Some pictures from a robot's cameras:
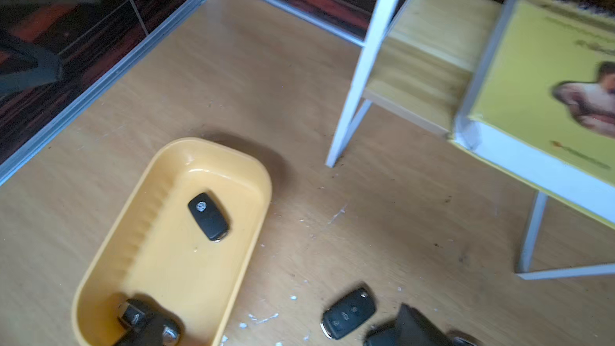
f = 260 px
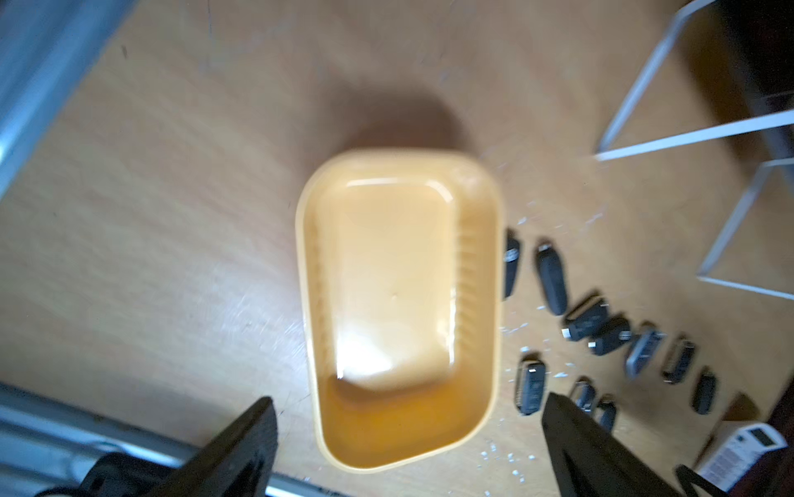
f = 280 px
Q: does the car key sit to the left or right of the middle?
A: right
